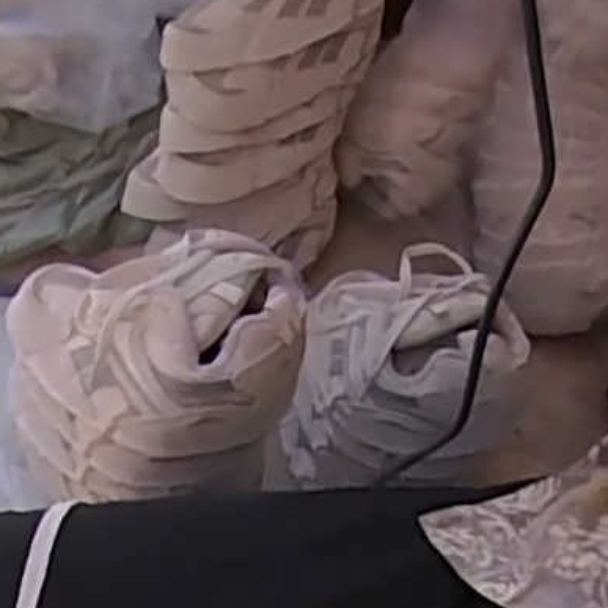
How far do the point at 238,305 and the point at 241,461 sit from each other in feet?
0.330

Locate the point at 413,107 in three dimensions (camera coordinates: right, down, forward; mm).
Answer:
(111, -199, 1004)

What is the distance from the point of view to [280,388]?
0.597 metres

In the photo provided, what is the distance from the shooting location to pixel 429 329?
2.275ft

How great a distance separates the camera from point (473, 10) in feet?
3.365

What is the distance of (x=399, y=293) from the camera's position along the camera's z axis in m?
0.726

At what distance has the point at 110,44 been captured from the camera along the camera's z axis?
110.2 centimetres

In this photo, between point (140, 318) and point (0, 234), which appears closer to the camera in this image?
point (140, 318)

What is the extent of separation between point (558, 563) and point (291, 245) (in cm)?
64.7

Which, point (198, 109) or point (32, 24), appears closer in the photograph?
point (198, 109)

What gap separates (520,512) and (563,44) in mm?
628

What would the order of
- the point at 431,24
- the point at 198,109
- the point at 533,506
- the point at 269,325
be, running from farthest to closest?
the point at 431,24 > the point at 198,109 > the point at 269,325 > the point at 533,506

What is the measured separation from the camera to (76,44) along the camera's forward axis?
3.551ft

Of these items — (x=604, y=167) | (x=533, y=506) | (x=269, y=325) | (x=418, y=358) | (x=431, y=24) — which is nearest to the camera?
(x=533, y=506)

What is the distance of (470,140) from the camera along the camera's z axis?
1.000 metres

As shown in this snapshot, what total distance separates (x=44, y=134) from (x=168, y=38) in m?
0.298

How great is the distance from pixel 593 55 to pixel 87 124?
20.98 inches

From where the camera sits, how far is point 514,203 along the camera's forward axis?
0.954 metres

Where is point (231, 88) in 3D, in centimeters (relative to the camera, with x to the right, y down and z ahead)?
(-6.2, -18.5, 84.6)

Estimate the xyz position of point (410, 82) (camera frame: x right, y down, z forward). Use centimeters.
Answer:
(11.0, -22.8, 101.6)

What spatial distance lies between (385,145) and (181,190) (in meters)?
0.244

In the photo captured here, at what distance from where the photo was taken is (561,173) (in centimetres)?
92.6

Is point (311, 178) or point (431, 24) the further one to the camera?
point (431, 24)
